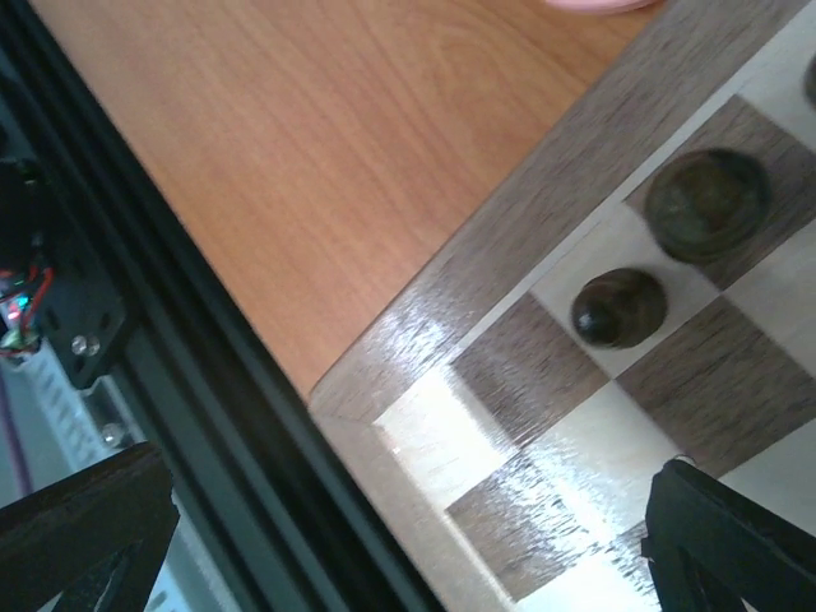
**Please say if the dark pawn near <709, 198> is on the left or right of the tool.**
right

**Please say if the square checkered wooden board near <537, 439> is on the left or right of the tool.**
right

**As seen by the hand camera, should the hand move up or down to line up on the dark pawn near <709, 198>?**
up

**How far must you still advance to be level with the square checkered wooden board near <537, 439>? (Unit: centimetres) Number only.**
3.1

